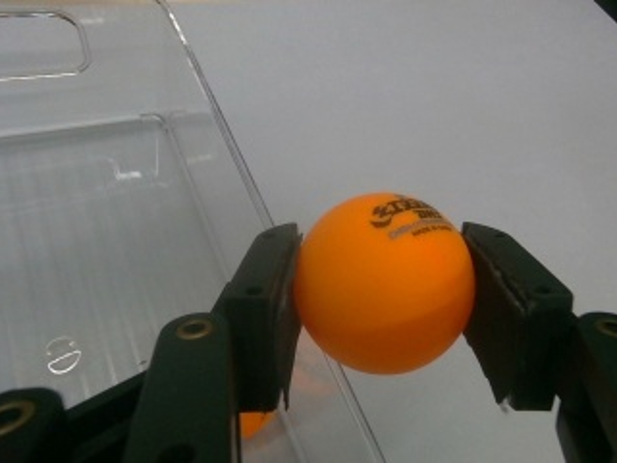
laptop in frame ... False.
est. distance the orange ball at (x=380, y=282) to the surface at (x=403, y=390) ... 0.159 m.
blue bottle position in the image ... No blue bottle in this image.
